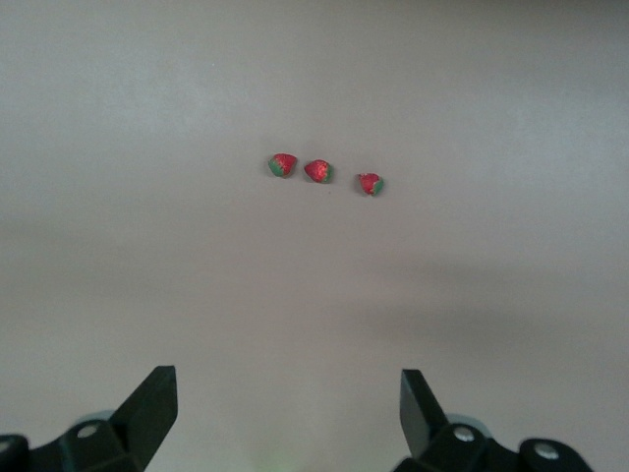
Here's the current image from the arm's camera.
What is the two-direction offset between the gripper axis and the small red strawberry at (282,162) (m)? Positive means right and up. [-0.034, 0.121]
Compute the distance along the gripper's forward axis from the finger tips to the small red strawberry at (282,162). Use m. 0.393
